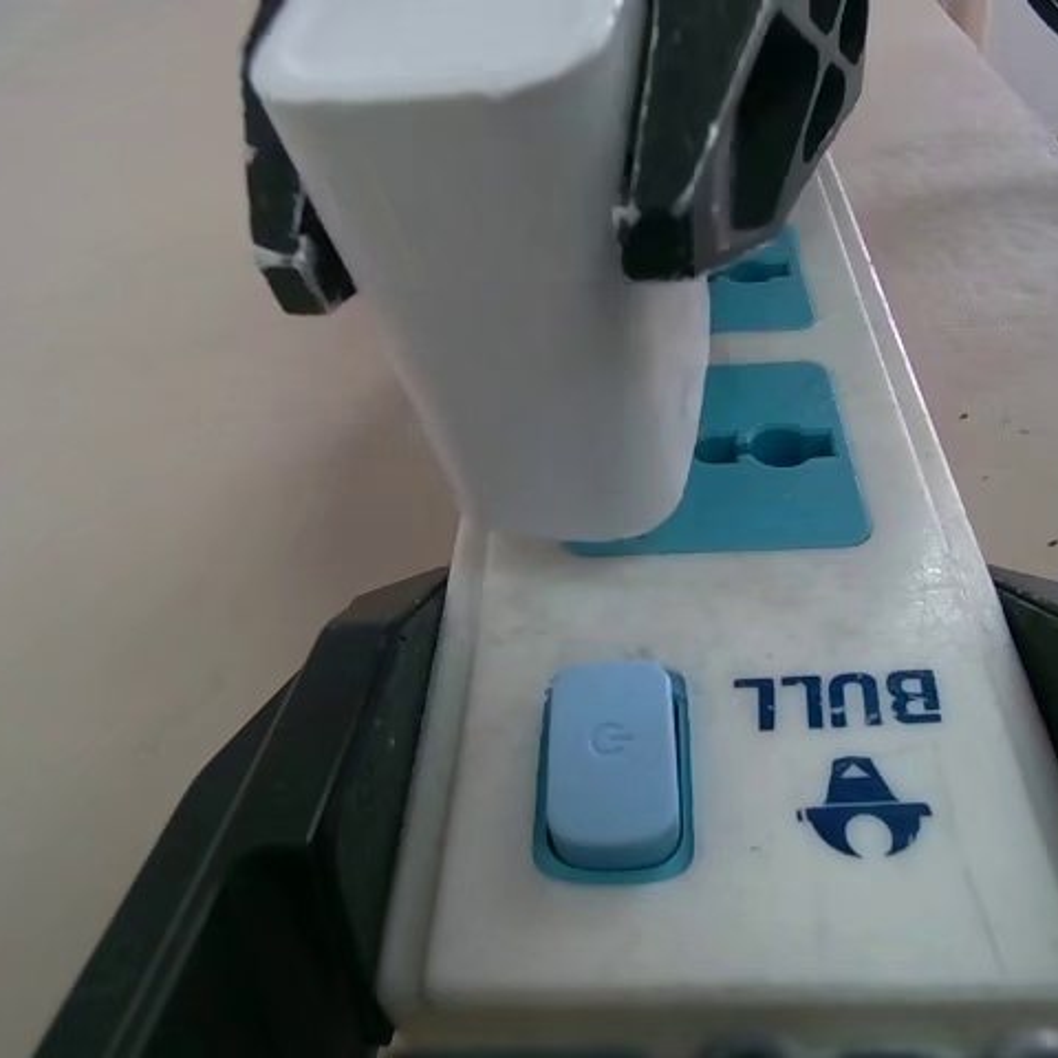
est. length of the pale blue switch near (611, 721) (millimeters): 18
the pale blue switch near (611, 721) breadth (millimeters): 11
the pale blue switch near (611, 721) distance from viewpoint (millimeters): 76
